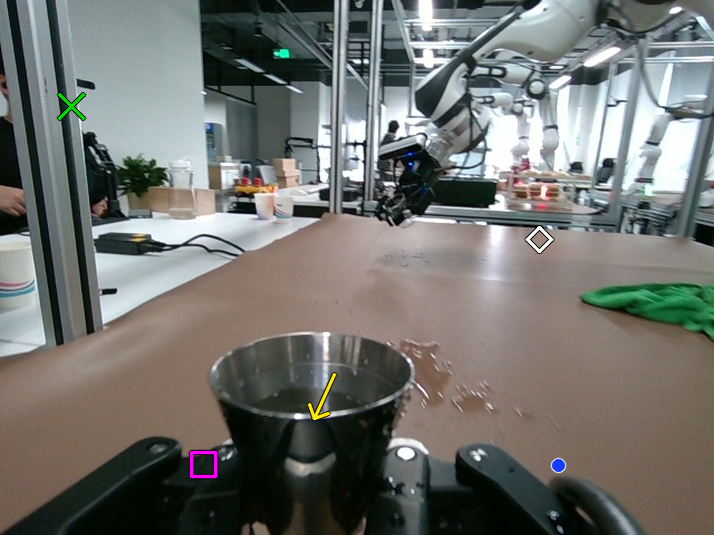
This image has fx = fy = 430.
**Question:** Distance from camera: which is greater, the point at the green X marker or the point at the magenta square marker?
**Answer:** the point at the green X marker

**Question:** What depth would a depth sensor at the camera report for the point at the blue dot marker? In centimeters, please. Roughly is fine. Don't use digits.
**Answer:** thirty-one centimetres

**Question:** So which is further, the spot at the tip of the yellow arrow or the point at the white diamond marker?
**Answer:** the point at the white diamond marker

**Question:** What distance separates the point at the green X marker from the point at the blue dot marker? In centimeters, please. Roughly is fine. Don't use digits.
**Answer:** fifty-two centimetres

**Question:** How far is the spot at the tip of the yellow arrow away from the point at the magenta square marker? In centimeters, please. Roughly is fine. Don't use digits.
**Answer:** four centimetres

